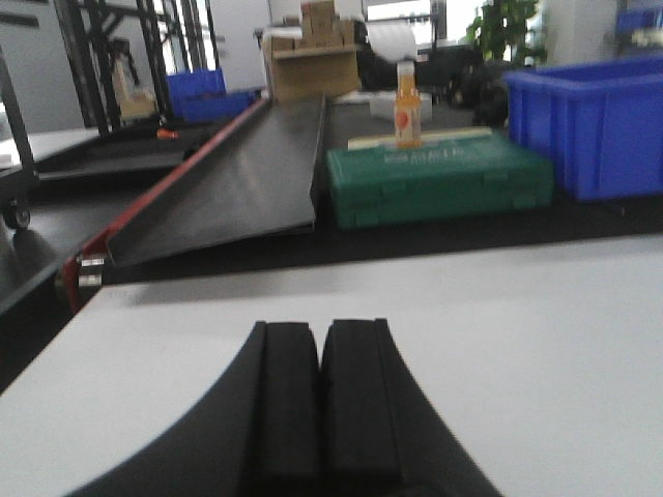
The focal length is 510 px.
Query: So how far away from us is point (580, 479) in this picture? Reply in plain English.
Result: Point (580, 479) appears at a camera distance of 37.2 cm.
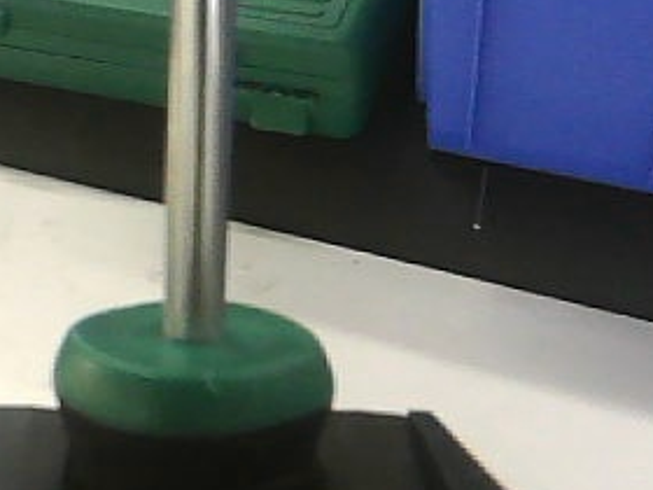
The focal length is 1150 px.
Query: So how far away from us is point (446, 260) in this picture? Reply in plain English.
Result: Point (446, 260) appears at a camera distance of 68.6 cm.
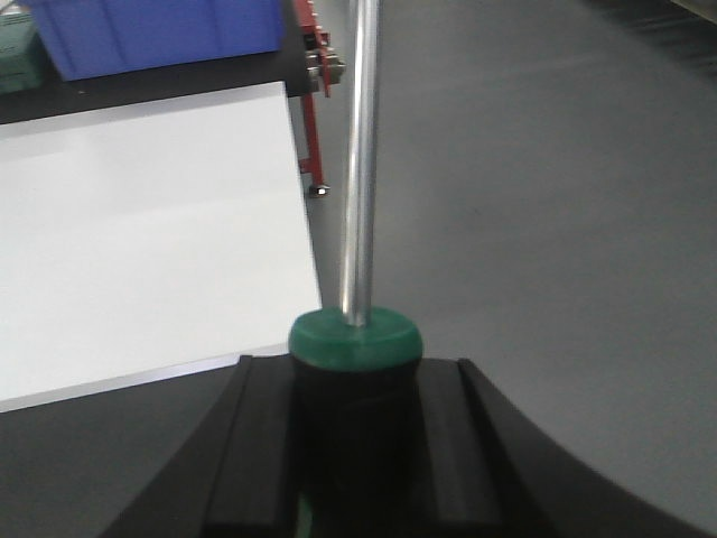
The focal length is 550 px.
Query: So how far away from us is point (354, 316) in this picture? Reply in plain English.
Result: Point (354, 316) appears at a camera distance of 11.3 cm.
